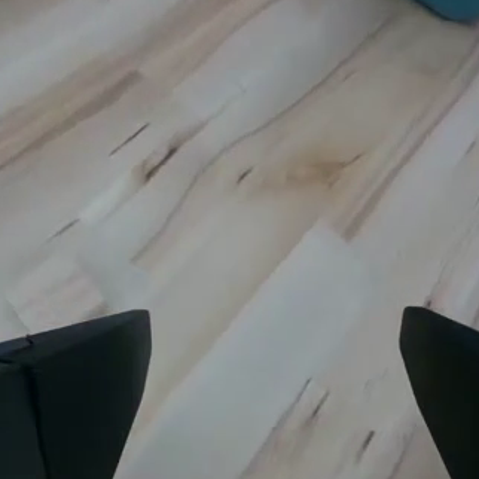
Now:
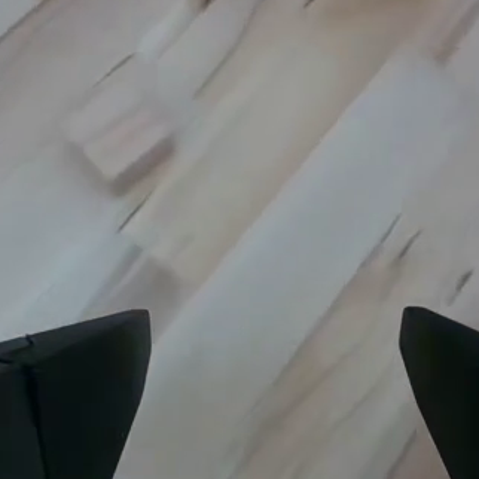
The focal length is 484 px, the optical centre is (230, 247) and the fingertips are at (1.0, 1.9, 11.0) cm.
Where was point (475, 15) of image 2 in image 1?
[377, 199]
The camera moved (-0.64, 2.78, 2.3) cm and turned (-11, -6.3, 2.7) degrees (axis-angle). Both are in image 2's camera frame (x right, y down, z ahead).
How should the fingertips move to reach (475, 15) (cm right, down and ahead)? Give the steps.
Same point in image 1: (377, 199)
Lens distortion: small
With the camera's turn undone = (377, 199) rotated by (11, 6.3, -2.7) degrees = (440, 89)
Shift in y = 89 - 15 = 74 px
Pixels from centre = 89 - 247 = -158 px
Depth = (focal length * move down - pixels from centre * move ahead) / shift = (484 * 2.78 - (-158) * 2.3) / 74 = (1345.52 - (-363.4)) / 74 = 1708.92 / 74 = 23.1 cm
Right of the camera ~ 11.8 cm
Down from the camera ~ -11.2 cm
From the fingertips = (right, down, depth) - fingertips = (11.8, -11.2, 23.1) - (1.0, 1.9, 11.0) = (10.8, -13.1, 12.1) cm
Between the fingers? no
